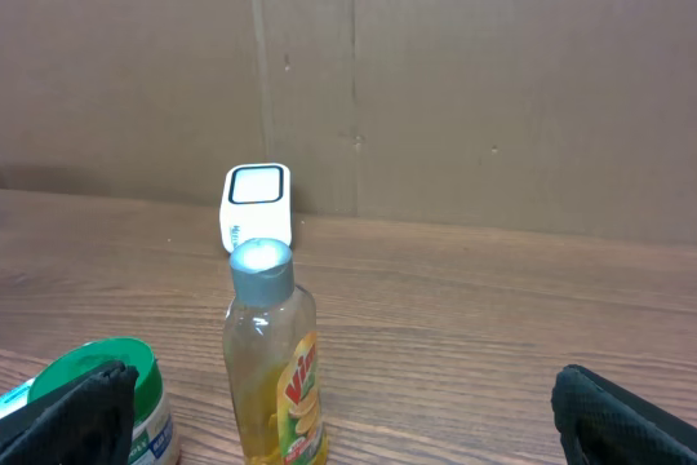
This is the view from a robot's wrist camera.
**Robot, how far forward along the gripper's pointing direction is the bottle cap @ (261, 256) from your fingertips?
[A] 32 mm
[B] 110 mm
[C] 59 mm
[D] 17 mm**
B

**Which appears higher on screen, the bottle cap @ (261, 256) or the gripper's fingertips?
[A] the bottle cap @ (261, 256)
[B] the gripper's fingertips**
A

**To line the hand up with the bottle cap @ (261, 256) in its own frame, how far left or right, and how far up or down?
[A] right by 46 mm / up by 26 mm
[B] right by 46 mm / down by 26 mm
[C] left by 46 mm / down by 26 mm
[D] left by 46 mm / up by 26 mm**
C

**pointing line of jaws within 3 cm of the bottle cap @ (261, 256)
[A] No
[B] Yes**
A

